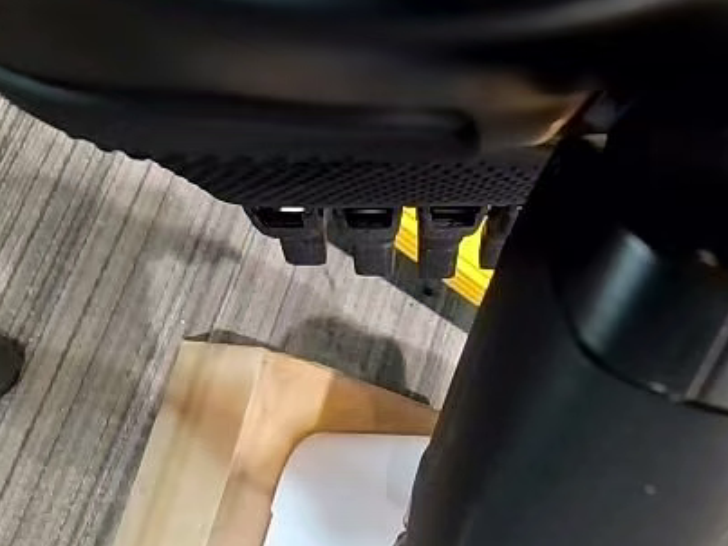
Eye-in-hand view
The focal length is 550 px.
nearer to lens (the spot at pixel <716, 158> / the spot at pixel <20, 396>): the spot at pixel <716, 158>
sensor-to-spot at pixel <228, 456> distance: 44.9 centimeters
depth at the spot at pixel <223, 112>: 6.4 centimeters
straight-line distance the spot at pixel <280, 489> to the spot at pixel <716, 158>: 44.1 centimeters
